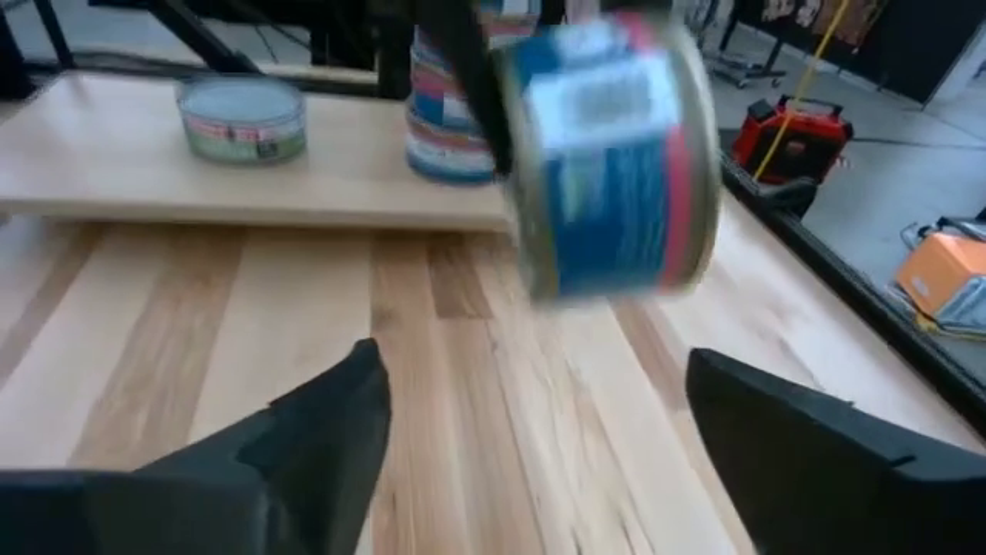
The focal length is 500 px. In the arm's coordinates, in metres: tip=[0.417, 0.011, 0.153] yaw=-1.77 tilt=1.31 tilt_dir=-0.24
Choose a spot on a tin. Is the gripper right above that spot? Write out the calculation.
Tin: at (241, 110)
Spot straight below the gripper: below the image
Gap right in the image ≈ -0.186 m
Gap up in the image ≈ 0.276 m
Image right, in the arm's axes = (cos(yaw), sin(yaw)) = (cos(-1.77), sin(-1.77)) = (-0.198, -0.980)
Image up, in the arm's axes = (-sin(yaw), cos(yaw)) = (0.980, -0.198)
Move = gap right × image right + gap up × image up = -0.186 × (-0.198, -0.980) + 0.276 × (0.980, -0.198) = (0.307, 0.128) m
Target = tip + move = (0.417, 0.011) + (0.307, 0.128) = (0.724, 0.139) m
Length of the move = √(0.307² + 0.128²) = 0.333 m
Lined up (within 0.02 m)? 0.333 ≥ 0.02, so no
